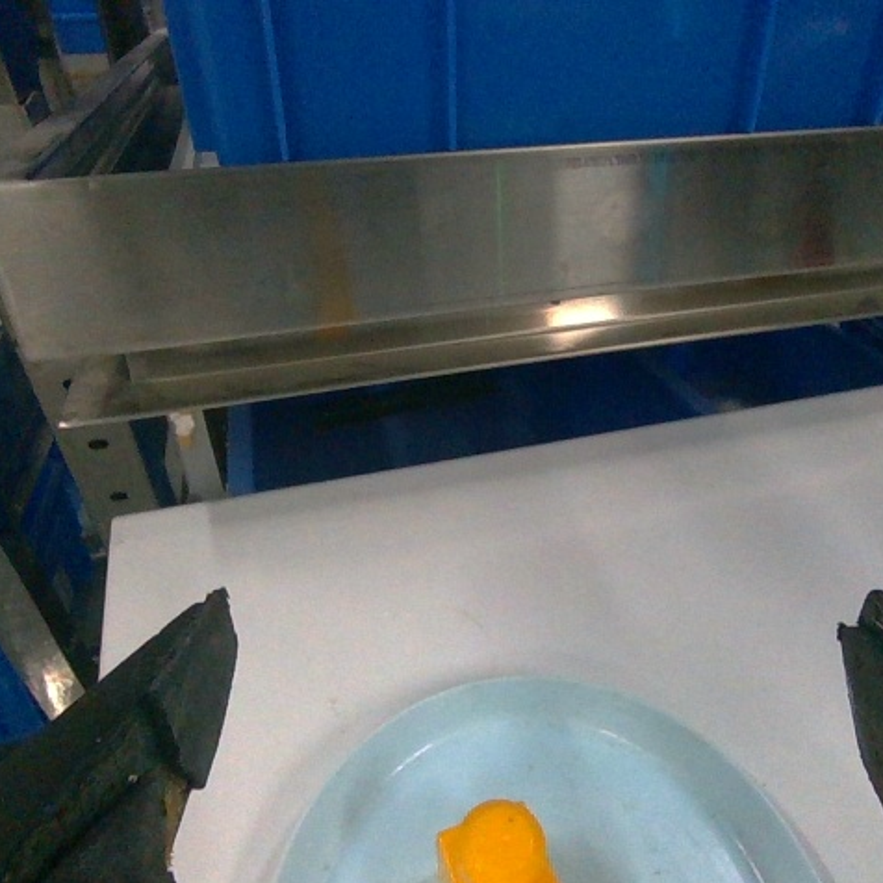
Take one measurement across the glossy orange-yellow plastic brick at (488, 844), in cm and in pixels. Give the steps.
Real size ~ 3.2 cm
Endpoints: (438, 844), (544, 844)
Size in pixels = 544 - 438 = 106 px
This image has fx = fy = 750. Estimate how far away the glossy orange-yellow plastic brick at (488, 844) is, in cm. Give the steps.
Depth = focal length * real size / size in pixels = 750 * 3.2 / 106 = 22.6 cm
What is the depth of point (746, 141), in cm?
32.4
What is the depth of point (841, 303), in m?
0.407
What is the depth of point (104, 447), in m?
0.511
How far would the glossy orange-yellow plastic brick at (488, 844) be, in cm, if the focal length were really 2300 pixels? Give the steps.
Depth = focal length * real size / size in pixels = 2300 * 3.2 / 106 = 69.4 cm
